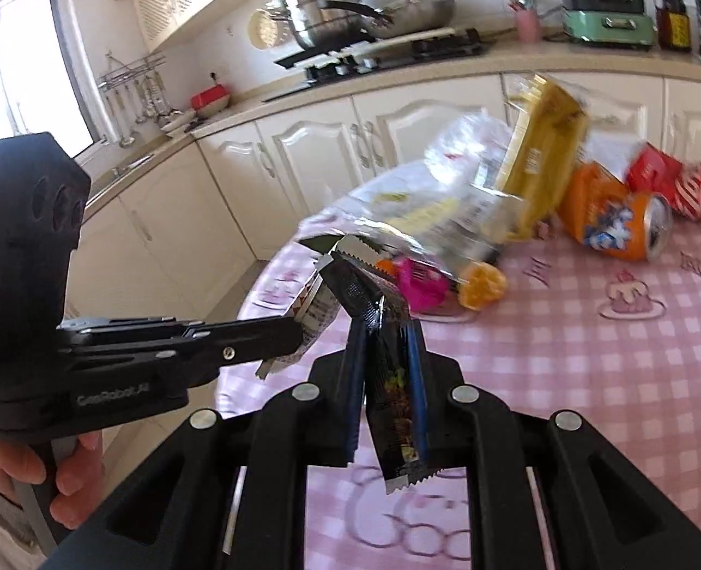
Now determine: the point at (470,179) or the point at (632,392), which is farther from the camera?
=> The point at (470,179) is further.
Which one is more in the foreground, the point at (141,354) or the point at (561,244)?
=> The point at (141,354) sits closer.
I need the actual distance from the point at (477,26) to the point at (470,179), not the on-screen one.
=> ~106.0 cm
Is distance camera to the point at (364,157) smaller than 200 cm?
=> yep
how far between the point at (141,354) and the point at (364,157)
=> The distance is about 94.4 cm.
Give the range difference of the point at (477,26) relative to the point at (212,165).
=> Just about -41.3 cm.
